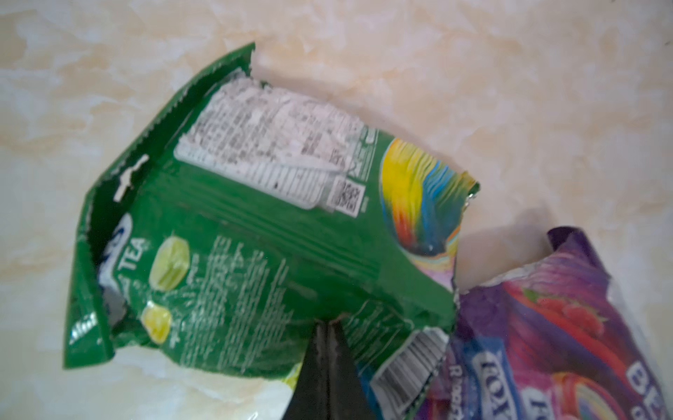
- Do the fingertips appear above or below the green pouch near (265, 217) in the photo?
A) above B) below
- B
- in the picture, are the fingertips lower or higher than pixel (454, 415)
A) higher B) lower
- A
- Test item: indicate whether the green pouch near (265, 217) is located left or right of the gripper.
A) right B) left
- B
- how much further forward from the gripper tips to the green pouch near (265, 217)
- 0.7 centimetres
